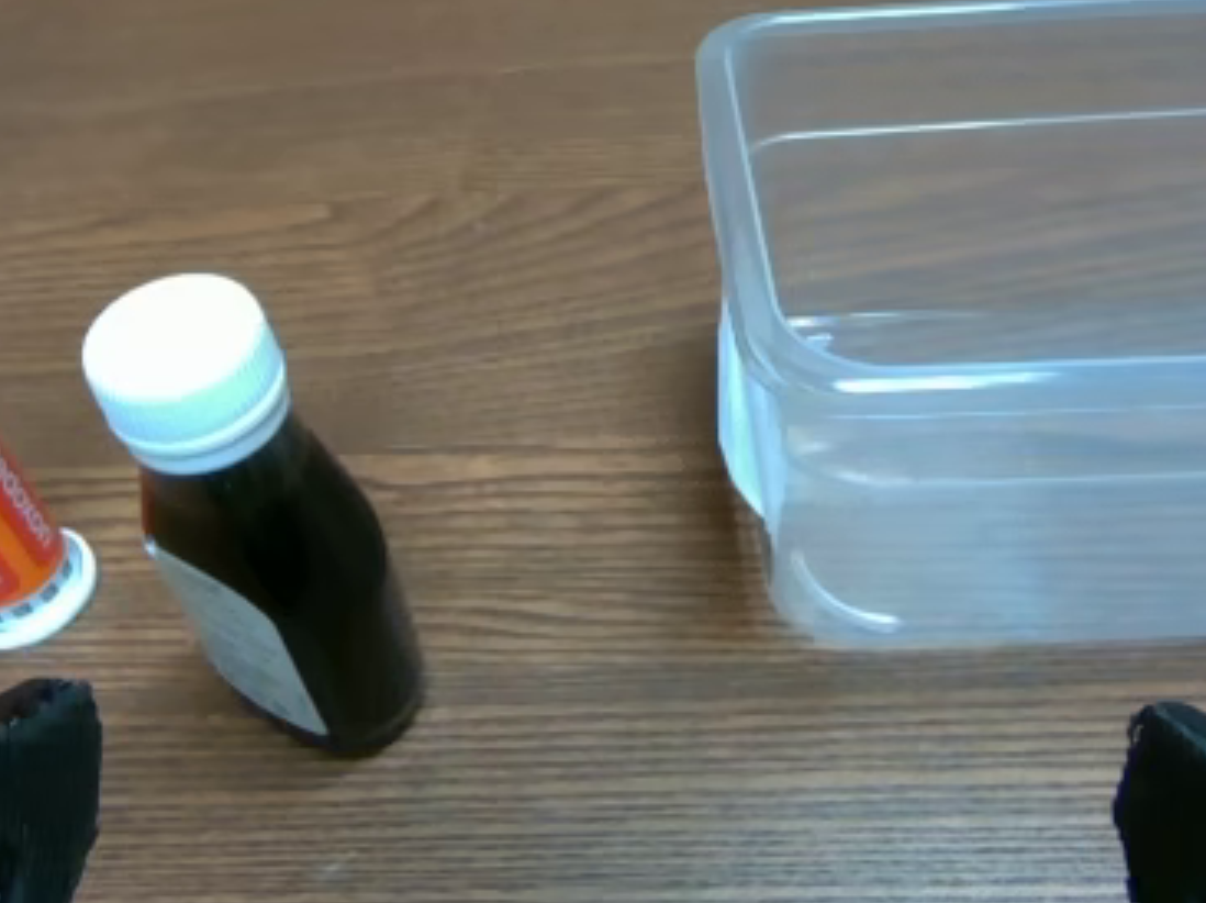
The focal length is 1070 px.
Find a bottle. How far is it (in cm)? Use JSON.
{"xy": [261, 528], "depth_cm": 18.9}
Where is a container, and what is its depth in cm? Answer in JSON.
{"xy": [1191, 252], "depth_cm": 32.1}
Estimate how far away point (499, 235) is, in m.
0.371
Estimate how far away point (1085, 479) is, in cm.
20.3
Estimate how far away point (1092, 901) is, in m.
0.209
